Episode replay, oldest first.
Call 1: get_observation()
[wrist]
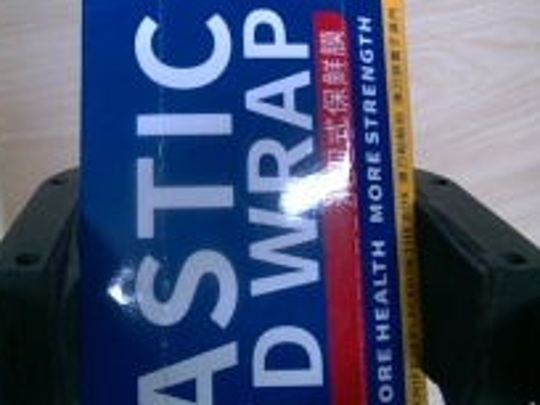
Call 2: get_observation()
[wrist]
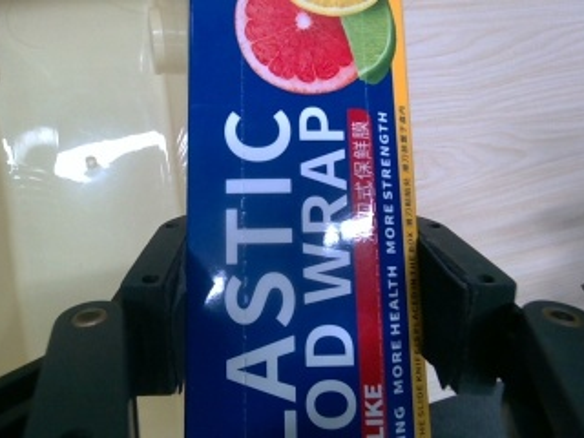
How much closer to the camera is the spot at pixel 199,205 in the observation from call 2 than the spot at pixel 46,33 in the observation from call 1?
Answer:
8.3 inches
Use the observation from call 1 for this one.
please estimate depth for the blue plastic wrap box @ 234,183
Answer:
around 3.4 inches
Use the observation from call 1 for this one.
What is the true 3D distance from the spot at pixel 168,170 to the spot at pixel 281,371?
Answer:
around 1.3 inches
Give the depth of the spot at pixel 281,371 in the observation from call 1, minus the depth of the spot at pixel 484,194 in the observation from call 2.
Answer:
-14.0 inches
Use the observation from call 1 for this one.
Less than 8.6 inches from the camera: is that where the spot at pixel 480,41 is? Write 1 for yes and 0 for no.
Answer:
0
